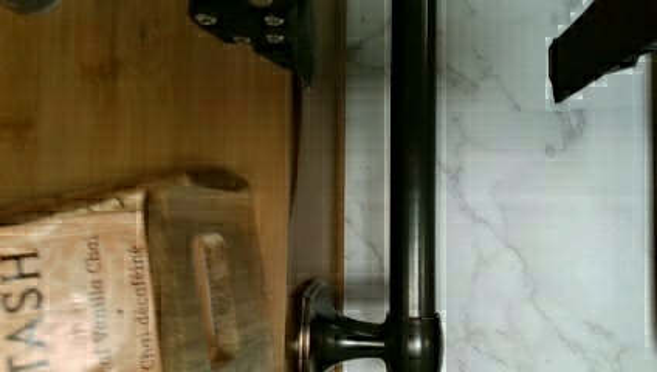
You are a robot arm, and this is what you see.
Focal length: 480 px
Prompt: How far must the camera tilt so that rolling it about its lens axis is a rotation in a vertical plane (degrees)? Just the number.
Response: 78

